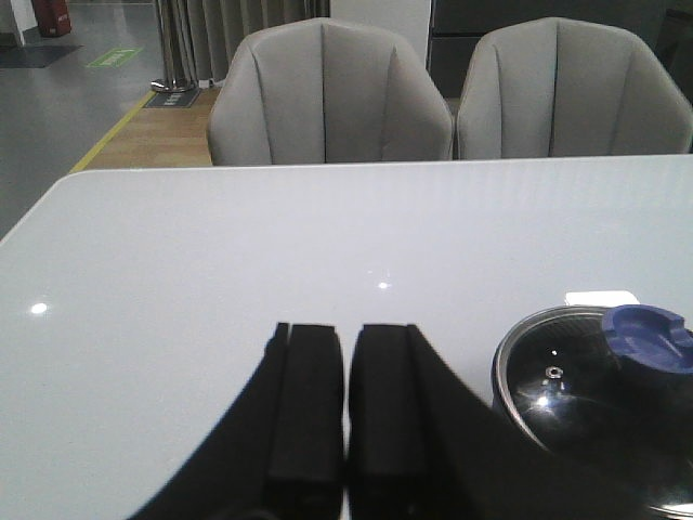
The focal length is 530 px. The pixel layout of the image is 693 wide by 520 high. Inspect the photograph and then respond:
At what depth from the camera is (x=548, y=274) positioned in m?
0.61

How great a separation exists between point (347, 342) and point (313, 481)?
0.45m

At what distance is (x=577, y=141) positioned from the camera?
117.4cm

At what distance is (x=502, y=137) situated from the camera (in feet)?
3.79

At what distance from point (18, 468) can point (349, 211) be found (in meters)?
0.47

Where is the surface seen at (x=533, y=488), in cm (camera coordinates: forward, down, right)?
(6.8, 3.2, 2.4)

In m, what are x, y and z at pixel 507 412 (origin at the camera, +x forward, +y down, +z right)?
(0.330, 0.109, 0.099)

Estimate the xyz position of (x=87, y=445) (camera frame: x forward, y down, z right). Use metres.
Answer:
(0.413, 0.162, -0.201)

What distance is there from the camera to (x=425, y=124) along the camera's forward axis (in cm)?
106.4

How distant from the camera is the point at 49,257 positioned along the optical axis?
625mm

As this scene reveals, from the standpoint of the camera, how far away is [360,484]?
0.08 meters

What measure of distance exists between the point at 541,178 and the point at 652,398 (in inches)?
22.12

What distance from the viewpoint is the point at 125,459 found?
403 mm

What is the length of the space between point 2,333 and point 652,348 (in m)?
0.56

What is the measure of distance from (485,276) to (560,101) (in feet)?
2.36

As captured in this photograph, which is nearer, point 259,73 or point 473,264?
point 473,264

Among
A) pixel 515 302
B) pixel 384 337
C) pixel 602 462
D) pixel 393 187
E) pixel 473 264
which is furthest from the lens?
pixel 393 187

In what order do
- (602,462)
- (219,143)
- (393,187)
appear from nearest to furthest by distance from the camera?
(602,462) → (393,187) → (219,143)

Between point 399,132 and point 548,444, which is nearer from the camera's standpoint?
point 548,444

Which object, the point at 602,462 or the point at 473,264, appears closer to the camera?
the point at 602,462

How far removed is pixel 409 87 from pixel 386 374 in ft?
3.40

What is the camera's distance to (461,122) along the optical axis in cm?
106.4

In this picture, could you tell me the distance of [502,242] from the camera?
0.67m
